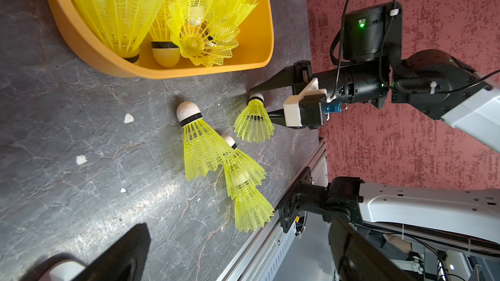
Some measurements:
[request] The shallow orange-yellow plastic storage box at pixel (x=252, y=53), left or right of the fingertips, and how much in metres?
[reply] right by 0.020
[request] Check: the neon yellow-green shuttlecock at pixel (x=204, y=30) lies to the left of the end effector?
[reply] yes
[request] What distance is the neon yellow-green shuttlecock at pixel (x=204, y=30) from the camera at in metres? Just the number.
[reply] 0.230
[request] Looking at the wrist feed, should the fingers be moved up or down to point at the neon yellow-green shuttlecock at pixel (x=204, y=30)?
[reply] up
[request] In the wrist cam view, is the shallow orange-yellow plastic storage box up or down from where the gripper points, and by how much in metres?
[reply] up by 0.047
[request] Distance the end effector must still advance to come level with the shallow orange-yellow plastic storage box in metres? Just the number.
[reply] 0.243
